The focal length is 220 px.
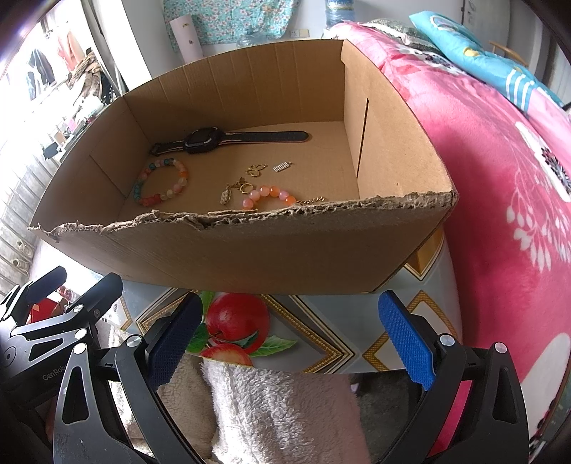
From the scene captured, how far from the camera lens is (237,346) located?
0.467 feet

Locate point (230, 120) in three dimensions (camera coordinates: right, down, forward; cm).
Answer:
(-8.1, -14.9, 25.2)

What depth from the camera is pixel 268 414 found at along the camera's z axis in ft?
0.426

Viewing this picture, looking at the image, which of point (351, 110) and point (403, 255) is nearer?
point (403, 255)

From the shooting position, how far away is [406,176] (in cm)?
8.6

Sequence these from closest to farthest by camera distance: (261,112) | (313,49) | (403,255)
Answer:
(403,255) < (313,49) < (261,112)

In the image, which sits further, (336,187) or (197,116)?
(197,116)

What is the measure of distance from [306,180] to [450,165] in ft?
0.590

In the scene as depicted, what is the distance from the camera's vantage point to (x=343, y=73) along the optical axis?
19.0cm

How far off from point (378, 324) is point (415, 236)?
97mm

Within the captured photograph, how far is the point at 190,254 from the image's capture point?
0.087 metres

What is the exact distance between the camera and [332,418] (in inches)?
5.27

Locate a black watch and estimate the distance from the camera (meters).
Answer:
(205, 140), 0.240 meters

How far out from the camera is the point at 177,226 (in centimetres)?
6.4

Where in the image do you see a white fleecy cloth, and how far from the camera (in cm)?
(271, 410), 13.1 cm

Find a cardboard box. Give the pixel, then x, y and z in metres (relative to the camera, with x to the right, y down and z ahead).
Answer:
[249,250], at (-0.015, 0.006, 0.079)

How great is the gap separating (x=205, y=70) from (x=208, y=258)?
233 millimetres

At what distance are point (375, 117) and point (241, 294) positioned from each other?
158 millimetres

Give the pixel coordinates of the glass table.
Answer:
[314, 339]

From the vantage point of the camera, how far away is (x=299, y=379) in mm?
143

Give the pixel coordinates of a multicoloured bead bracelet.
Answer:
[158,187]

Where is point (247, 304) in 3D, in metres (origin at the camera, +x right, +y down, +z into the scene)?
(-0.033, 0.052, 0.156)

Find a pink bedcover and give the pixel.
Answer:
(499, 178)
